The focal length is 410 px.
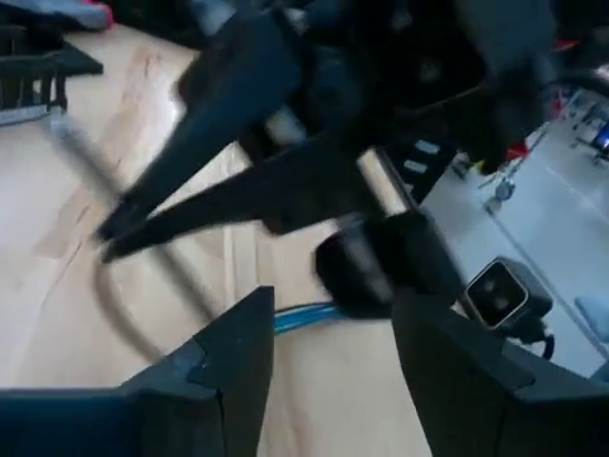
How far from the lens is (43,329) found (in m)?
0.189

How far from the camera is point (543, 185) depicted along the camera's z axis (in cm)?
370.2

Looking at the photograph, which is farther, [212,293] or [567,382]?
[212,293]

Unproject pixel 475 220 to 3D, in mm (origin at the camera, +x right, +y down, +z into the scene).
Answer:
(1060, -51, 2567)

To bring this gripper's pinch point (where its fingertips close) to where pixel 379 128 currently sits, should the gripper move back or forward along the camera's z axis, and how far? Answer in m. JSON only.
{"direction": "forward", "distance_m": 0.037}

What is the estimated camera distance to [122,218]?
0.372 ft

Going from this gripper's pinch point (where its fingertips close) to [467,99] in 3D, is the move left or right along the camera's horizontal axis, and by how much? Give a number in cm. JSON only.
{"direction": "right", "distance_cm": 4.0}

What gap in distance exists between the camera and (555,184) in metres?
3.889

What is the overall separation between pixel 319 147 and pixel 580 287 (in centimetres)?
280.0

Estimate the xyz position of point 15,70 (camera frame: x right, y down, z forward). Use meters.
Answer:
(-0.195, -0.107, 0.272)

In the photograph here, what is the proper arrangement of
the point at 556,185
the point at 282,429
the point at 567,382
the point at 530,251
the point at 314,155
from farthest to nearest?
the point at 556,185 → the point at 530,251 → the point at 282,429 → the point at 314,155 → the point at 567,382

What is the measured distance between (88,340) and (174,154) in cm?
12.4

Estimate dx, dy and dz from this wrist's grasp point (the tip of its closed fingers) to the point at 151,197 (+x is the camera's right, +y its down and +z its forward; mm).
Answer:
(-52, -29, 7)

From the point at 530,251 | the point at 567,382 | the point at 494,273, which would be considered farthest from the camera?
the point at 530,251

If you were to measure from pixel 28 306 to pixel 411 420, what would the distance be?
21.1 centimetres

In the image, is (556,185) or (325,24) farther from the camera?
(556,185)

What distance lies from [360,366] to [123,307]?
141 mm

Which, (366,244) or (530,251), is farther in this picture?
(530,251)

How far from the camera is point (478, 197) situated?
2.900 metres

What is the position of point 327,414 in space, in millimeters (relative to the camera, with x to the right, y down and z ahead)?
(12, 98, 215)

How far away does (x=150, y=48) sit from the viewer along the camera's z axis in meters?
0.497

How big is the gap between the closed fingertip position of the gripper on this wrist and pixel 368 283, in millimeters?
45

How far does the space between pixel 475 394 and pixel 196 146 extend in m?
0.096

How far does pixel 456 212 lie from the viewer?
100.74 inches

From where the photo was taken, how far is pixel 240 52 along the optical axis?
12.5cm

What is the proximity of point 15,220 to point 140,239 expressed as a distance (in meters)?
0.159

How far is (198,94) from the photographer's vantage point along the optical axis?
133 millimetres
